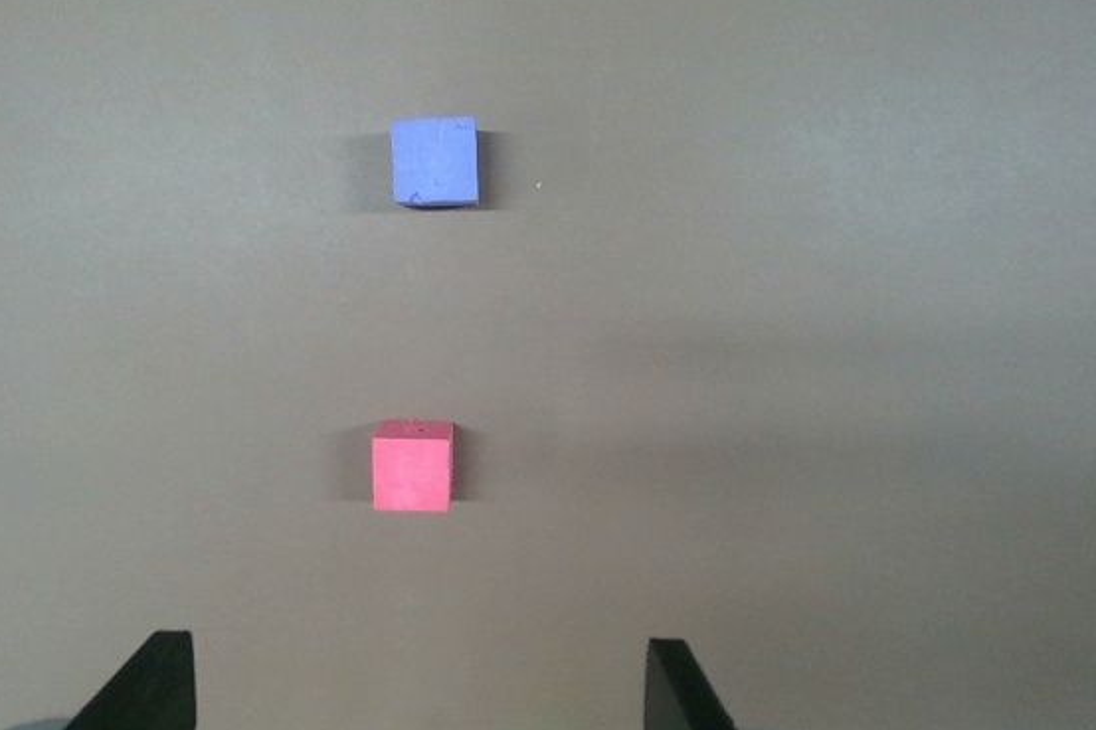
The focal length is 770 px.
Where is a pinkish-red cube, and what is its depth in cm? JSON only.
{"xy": [412, 452], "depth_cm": 59.9}
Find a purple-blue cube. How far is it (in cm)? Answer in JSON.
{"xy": [434, 147], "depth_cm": 55.3}
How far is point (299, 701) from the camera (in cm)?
70.5
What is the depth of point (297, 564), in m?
0.680
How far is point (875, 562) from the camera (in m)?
0.669
